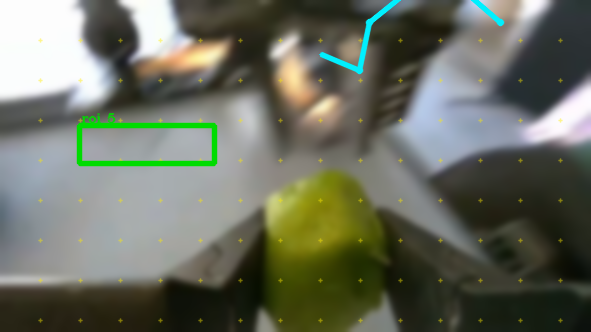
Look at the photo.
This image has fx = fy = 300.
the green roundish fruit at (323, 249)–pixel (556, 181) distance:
57.6cm
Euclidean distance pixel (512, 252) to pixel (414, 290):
33.1cm
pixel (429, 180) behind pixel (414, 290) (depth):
34.2cm
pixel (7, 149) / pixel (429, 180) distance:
60.8cm
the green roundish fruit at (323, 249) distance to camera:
8.1cm
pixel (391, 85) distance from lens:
19.2cm
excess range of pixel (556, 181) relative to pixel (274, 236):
39.7cm
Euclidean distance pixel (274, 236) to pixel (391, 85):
14.7cm
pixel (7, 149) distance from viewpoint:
43.0cm
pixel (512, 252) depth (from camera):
32.7cm
